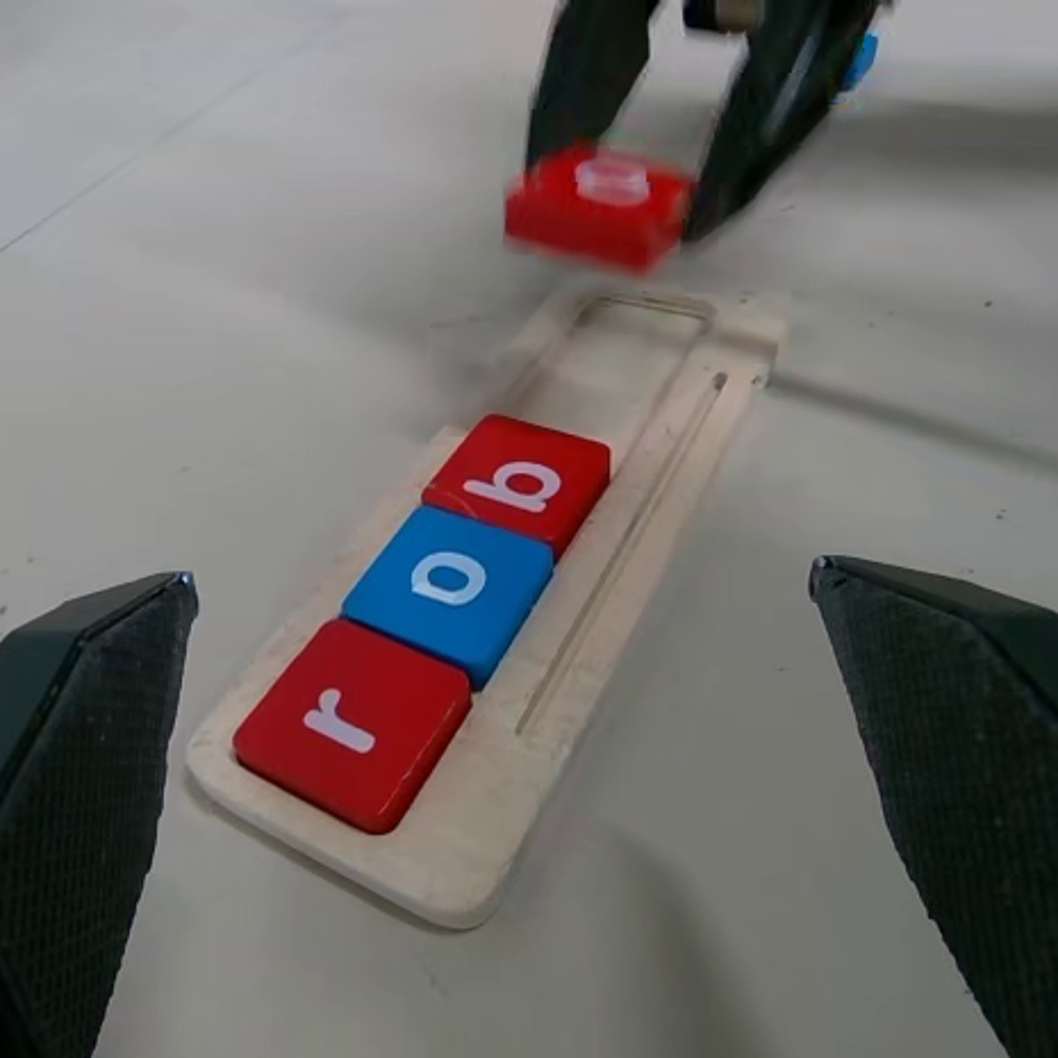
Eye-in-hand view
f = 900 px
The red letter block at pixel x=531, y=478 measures 3 cm across.
